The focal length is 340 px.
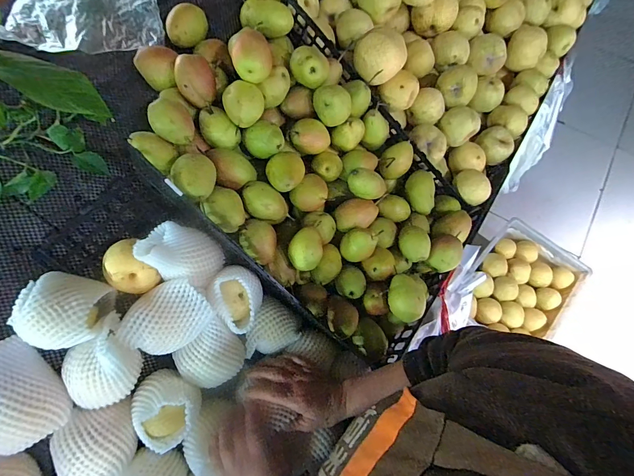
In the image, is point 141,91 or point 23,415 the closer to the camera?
point 23,415

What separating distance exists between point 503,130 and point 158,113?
0.71 meters

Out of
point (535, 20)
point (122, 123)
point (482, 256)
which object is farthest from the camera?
point (482, 256)

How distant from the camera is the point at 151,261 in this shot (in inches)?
18.15

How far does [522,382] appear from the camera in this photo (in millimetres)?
253

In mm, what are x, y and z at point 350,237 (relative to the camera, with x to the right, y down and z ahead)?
(56, 0, 570)

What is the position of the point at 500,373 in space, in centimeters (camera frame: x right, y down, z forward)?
(14.8, 11.0, 27.2)

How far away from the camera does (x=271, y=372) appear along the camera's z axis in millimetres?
523

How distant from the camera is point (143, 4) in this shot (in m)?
0.59

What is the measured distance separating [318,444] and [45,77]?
64.6cm

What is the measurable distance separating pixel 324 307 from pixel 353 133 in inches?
12.52

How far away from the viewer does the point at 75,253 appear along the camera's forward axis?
50.9 centimetres

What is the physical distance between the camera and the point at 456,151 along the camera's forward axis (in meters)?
0.76

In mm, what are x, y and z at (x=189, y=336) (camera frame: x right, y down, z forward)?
(-178, 137, 470)

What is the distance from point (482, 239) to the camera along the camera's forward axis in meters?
1.88

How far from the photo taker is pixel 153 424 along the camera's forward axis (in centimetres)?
47.2

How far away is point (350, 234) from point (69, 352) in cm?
43.6

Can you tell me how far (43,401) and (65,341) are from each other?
7.9 cm

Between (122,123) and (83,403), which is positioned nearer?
(83,403)

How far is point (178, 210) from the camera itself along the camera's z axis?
0.57 metres

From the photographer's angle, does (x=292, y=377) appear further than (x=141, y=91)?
No

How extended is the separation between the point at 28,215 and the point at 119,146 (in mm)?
163

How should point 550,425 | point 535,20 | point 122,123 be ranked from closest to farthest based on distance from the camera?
point 550,425, point 122,123, point 535,20
